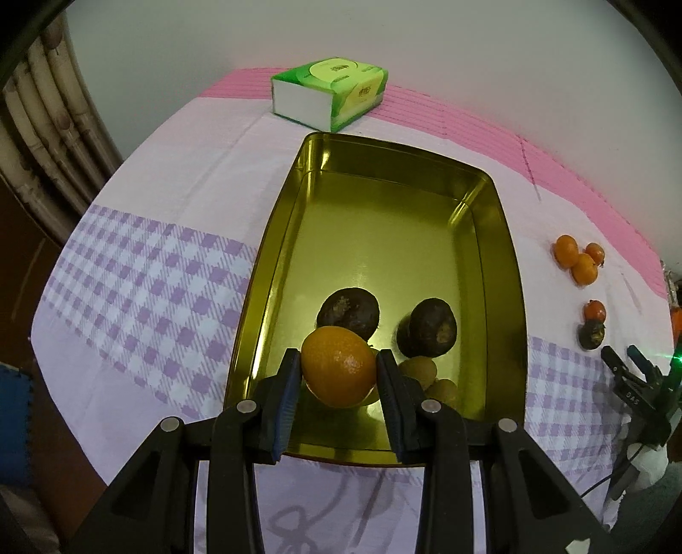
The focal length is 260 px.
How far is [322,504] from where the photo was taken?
131 mm

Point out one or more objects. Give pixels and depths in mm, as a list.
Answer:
- green tissue pack [330,92]: 220 mm
- gold tin [495,256]: 190 mm

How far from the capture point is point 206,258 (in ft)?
0.629

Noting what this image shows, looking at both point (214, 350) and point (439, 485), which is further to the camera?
point (214, 350)

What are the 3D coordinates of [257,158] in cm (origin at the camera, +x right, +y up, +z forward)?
(-8.6, 13.8, 24.3)

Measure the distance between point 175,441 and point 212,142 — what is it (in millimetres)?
314

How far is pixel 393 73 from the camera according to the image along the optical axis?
33.0 cm

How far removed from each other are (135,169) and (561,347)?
0.529 m

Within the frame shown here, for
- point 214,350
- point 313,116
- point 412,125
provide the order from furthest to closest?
point 412,125 → point 313,116 → point 214,350

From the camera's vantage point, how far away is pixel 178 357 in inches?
6.30

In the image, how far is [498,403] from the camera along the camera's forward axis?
0.488ft

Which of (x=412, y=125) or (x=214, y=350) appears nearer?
(x=214, y=350)

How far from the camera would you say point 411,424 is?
71 mm

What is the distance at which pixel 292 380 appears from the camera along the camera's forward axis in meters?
0.096

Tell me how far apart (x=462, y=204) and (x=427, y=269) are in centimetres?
9.5

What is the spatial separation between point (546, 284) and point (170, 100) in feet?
2.788

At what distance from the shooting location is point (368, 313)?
156 mm

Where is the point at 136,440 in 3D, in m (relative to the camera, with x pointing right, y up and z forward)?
(-0.153, -0.114, 0.129)
